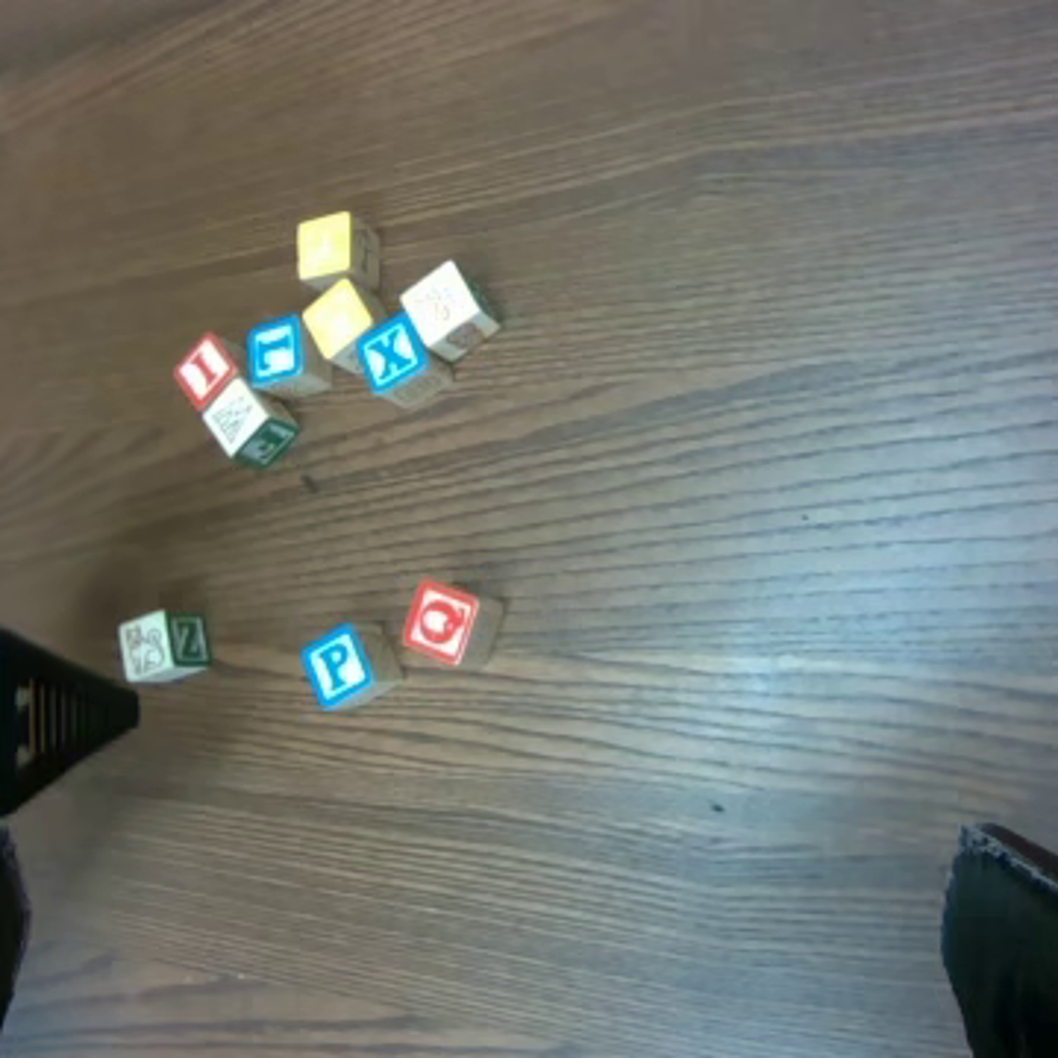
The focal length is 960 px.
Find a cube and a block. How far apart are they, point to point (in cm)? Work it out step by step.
Cube: pixel (342, 251), depth ≈ 45.6 cm
Block: pixel (354, 671), depth ≈ 42.3 cm
Gap across the image ≈ 19.6 cm
Depth gap = 45.6 - 42.3 = 3.3 cm
Distance = √(gap across the image² + depth gap²) = √(19.6² + 3.3²) = 19.9 cm
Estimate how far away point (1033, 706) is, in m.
0.342
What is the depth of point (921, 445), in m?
0.369
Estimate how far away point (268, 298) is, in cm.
51.0
